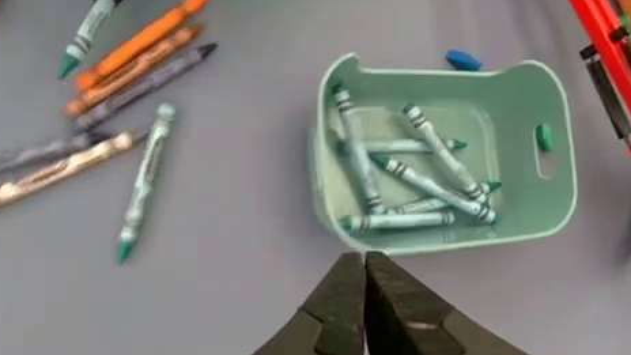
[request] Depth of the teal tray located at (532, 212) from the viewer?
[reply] Around 272 millimetres
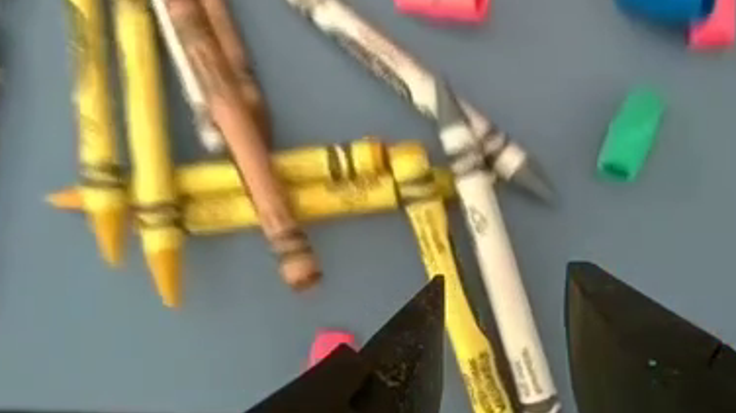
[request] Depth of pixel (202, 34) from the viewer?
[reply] Around 163 millimetres
